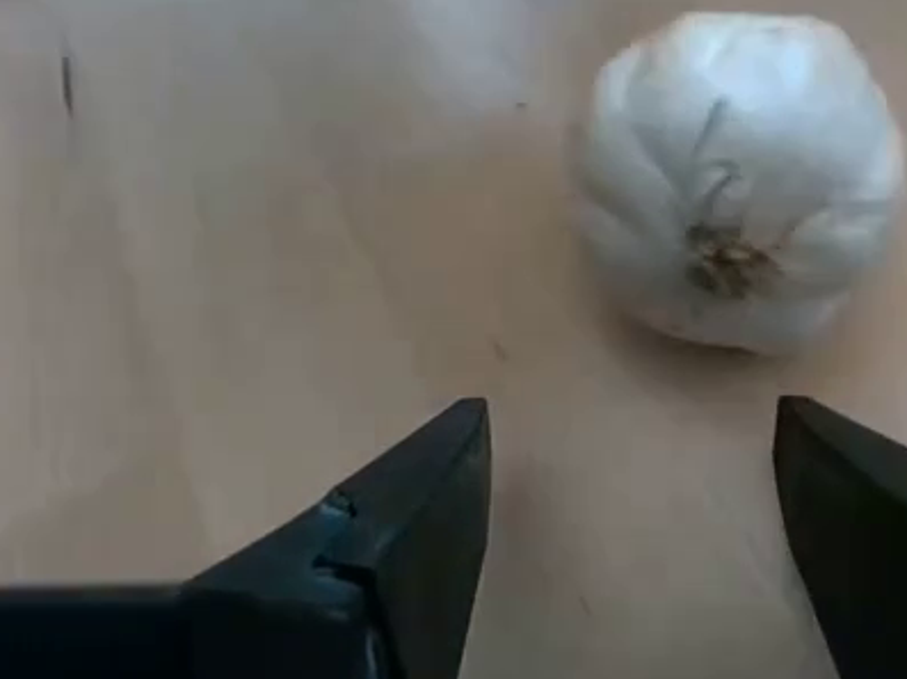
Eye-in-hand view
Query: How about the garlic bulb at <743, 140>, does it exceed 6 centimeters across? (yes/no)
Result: No.
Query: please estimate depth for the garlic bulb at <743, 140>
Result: 8.5 centimeters.
